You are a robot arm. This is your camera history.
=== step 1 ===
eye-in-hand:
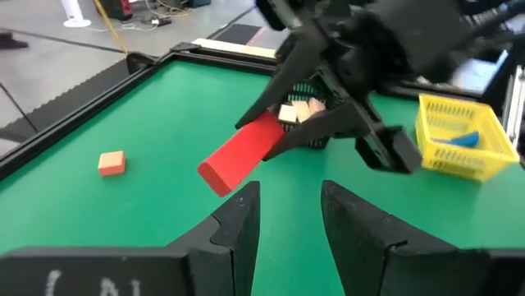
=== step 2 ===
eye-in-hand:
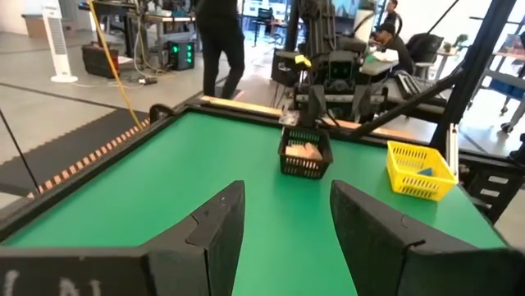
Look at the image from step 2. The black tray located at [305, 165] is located 432 mm from the end effector's fingertips.
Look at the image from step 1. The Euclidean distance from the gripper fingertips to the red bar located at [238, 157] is 65 mm.
